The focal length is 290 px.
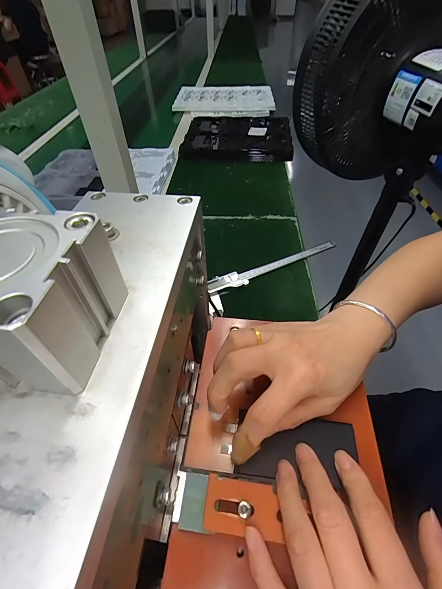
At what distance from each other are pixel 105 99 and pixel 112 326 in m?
0.370

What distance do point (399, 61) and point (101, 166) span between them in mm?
503

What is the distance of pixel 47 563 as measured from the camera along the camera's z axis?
0.071 m

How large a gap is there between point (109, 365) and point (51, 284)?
41 millimetres

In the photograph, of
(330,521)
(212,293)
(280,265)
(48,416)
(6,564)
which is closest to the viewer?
(6,564)

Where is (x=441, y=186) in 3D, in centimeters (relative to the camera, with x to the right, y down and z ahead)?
(125.6, -61.5, 162.6)

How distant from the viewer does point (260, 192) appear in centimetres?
62.8

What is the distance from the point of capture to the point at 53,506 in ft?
0.260

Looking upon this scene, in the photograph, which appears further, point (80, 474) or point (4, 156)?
point (4, 156)

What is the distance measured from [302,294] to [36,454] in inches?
16.69

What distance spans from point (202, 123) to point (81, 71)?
25.68 inches

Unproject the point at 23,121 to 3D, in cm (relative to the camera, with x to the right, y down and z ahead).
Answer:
(-70.3, -61.7, 101.7)

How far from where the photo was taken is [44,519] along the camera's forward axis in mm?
77

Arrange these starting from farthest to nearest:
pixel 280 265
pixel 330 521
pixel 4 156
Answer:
1. pixel 280 265
2. pixel 4 156
3. pixel 330 521

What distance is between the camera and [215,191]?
689 millimetres

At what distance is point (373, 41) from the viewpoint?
1.463ft

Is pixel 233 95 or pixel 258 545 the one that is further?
pixel 233 95

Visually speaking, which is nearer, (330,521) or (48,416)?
(48,416)

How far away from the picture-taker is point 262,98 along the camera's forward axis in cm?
110.2

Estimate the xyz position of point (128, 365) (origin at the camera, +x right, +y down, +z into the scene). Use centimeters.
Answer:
(-3.5, 2.7, 10.8)

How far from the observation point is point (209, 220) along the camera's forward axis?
59.8 cm

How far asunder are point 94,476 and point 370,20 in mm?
606

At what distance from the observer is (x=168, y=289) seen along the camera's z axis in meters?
0.134
